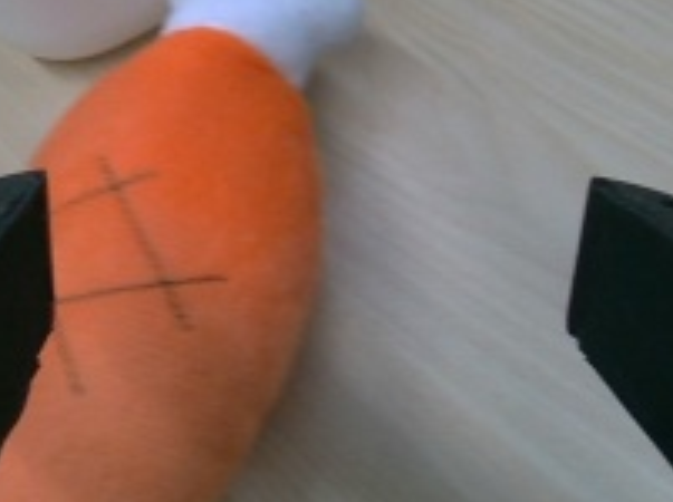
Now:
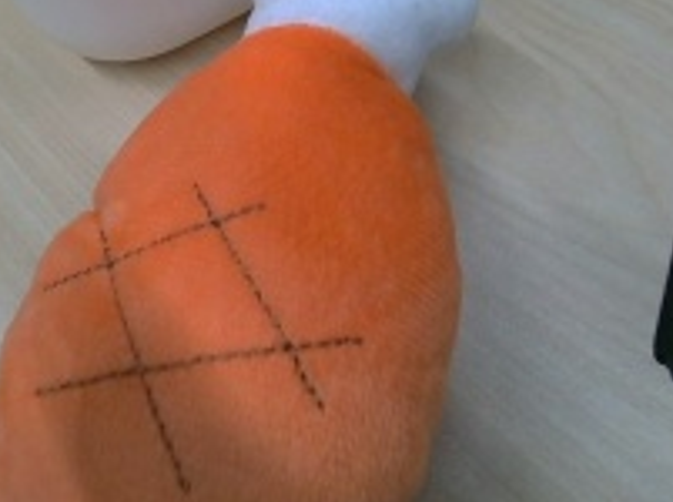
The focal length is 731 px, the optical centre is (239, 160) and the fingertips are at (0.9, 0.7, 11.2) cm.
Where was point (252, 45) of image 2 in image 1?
[163, 44]
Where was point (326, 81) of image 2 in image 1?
[218, 75]
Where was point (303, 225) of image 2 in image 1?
[185, 189]
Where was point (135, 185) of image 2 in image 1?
[56, 159]
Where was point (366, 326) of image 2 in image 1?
[230, 268]
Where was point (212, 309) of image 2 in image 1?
[107, 254]
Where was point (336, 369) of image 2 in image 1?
[202, 300]
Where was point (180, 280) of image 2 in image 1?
[84, 232]
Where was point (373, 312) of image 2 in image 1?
[236, 257]
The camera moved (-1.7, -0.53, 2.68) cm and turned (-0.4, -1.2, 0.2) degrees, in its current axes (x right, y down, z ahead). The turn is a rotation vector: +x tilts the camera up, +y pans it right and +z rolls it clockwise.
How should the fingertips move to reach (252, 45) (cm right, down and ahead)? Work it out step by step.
Same point in image 1: (163, 44)
Lens distortion: small
Without the rotation = (163, 44) rotated by (0.4, 1.2, -0.2) degrees = (178, 39)
Parallax in x = 178 - 252 = -74 px
Pixels from centre = 178 - 239 = -61 px
Depth = (focal length × move right - pixels from centre × move ahead) / parallax = (731 × (-1.7) - (-61) × 2.68) / (-74) = (-1242.7 - (-163.48)) / (-74) = -1079.22 / (-74) = 14.6 cm
Right of the camera = (x - centre x) × depth / focal length = (252 - 239) × 14.6 / 731 = 0.3 cm
Down from the camera = (y - centre y) × depth / focal length = (45 - 160) × 14.6 / 731 = -2.3 cm
Offset = (right, down, depth) - fingertips = (0.3, -2.3, 14.6) - (0.9, 0.7, 11.2) = (-0.6, -3.0, 3.4) cm
Would closing now pinch that exact spot? no
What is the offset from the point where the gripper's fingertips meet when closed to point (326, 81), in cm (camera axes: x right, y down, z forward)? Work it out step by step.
Same point in image 1: (218, 75)
Lens distortion: small
Without the rotation = (218, 75) rotated by (0.4, 1.2, -0.2) degrees = (233, 70)
Parallax in x = 233 - 326 = -93 px
Pixels from centre = 233 - 239 = -6 px
Depth = (focal length × move right - pixels from centre × move ahead) / parallax = (731 × (-1.7) - (-6) × 2.68) / (-93) = (-1242.7 - (-16.08)) / (-93) = -1226.62 / (-93) = 13.2 cm
Right of the camera = (x - centre x) × depth / focal length = (326 - 239) × 13.2 / 731 = 1.6 cm
Down from the camera = (y - centre y) × depth / focal length = (81 - 160) × 13.2 / 731 = -1.4 cm
Offset = (right, down, depth) - fingertips = (1.6, -1.4, 13.2) - (0.9, 0.7, 11.2) = (0.7, -2.1, 2.0) cm
Would closing now pinch that exact spot? no
